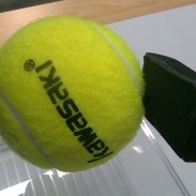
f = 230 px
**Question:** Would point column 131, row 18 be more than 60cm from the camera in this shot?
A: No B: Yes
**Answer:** A

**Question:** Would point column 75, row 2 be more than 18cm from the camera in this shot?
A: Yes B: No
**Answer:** A

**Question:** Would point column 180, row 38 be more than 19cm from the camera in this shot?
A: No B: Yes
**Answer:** B

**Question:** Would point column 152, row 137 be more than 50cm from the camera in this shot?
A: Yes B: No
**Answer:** B

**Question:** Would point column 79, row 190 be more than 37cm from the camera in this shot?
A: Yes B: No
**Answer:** B

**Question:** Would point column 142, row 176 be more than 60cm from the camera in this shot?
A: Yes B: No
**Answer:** B

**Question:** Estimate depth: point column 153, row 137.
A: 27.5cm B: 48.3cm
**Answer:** A

